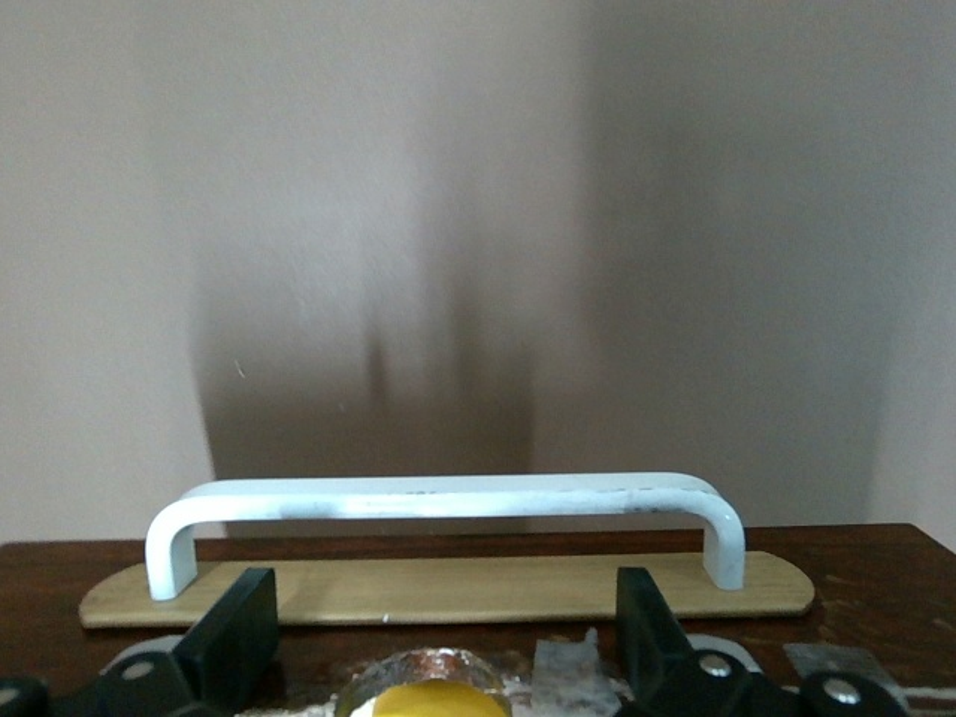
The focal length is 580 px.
The camera depth at the pale backing strip near column 448, row 590 is 0.170 m.
In the wrist camera view, aligning the jaws with the pale backing strip near column 448, row 590 takes a move of 0.000 m right and 0.005 m down.
